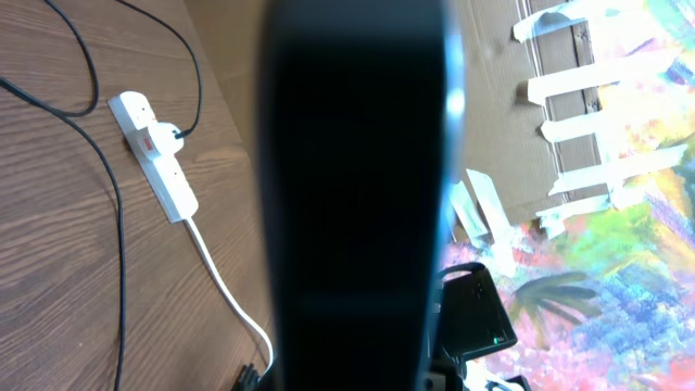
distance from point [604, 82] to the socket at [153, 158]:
38.1 in
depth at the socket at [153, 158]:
20.2 in
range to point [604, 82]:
32.5 in
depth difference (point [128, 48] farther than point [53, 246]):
8.6 in
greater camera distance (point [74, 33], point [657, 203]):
point [657, 203]
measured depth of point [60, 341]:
13.7 in
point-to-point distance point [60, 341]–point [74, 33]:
16.1 in
